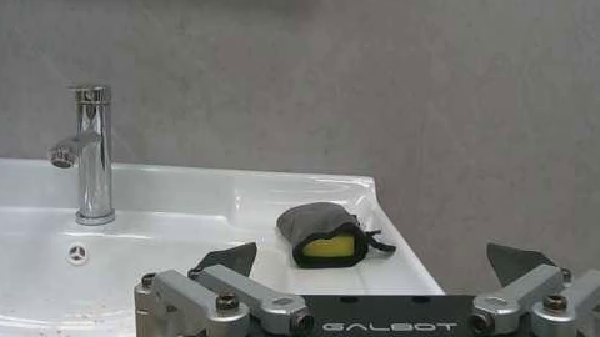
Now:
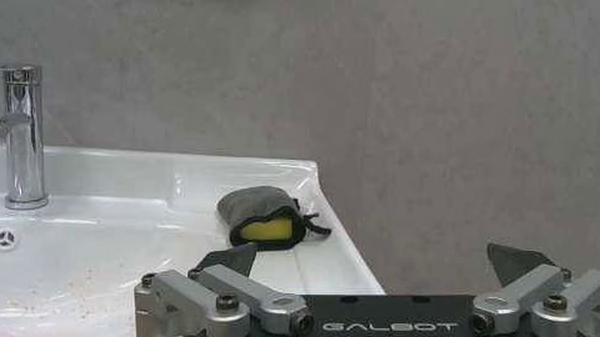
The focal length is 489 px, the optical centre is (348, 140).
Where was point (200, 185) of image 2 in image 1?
[259, 201]
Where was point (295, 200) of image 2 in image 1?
[354, 216]
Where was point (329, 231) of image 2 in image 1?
[393, 248]
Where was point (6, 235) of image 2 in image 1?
[78, 249]
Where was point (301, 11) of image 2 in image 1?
[357, 27]
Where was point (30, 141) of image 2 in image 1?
[100, 159]
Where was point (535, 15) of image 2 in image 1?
[597, 24]
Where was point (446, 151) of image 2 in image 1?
[505, 166]
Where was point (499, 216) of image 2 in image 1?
[561, 233]
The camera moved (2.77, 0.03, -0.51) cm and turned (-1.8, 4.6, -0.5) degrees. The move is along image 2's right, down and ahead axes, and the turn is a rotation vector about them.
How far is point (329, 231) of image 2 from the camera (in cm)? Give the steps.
In image 1: (393, 248)
Lens distortion: small
With the camera's turn undone = (393, 248) rotated by (1.8, -4.6, 0.5) degrees = (353, 232)
Parallax in x = 353 − 329 = 24 px
Pixels from centre = 353 − 348 = 5 px
Depth = (focal length × move right − pixels from centre × move ahead) / parallax = (489 × 2.77 − 5 × (-0.51)) / 24 = (1354.53 − (-2.55)) / 24 = 1357.08 / 24 = 56.5 cm
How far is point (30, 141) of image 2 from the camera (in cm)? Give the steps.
In image 1: (100, 159)
Lens distortion: small
With the camera's turn undone = (100, 159) rotated by (1.8, -4.6, 0.5) degrees = (49, 142)
Parallax in x = 49 − 30 = 19 px
Pixels from centre = 49 − 348 = -299 px
Depth = (focal length × move right − pixels from centre × move ahead) / parallax = (489 × 2.77 − (-299) × (-0.51)) / 19 = (1354.53 − 152.49) / 19 = 1202.04 / 19 = 63.3 cm
